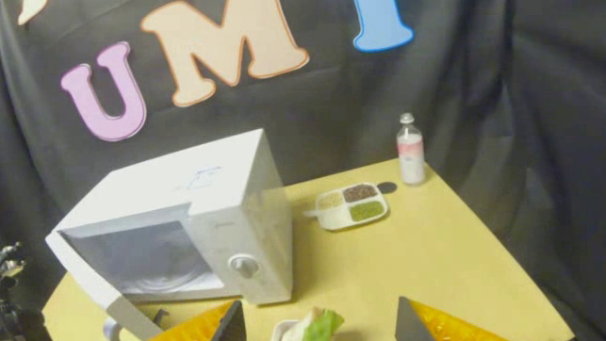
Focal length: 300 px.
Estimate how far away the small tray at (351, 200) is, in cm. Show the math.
Real size ≈ 17.9 cm
Opposite edges: (310, 215), (384, 198)
Apparent size = √((384 − 310)² + (215 − 198)²) = 76 px
Depth = focal length × real size / apparent size = 300 × 17.9 / 76 = 70.7 cm
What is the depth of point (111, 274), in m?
0.52
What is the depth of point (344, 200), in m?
0.73
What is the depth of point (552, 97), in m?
0.59
